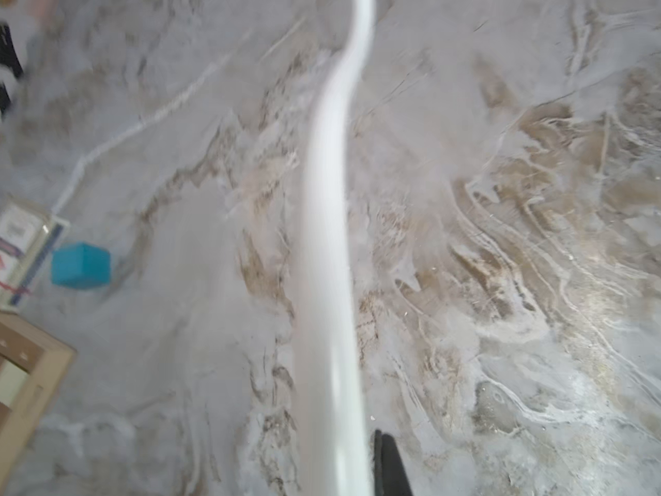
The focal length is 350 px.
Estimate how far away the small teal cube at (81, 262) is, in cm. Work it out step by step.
Physical size ≈ 3.9 cm
Edges: (81, 243), (81, 289)
Apparent size = 289 - 243 = 46 px
Distance = focal length · physical size / apparent size = 350 · 3.9 / 46 = 29.7 cm
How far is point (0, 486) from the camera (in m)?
0.28
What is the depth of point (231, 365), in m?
0.28
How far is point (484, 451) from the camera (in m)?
0.24
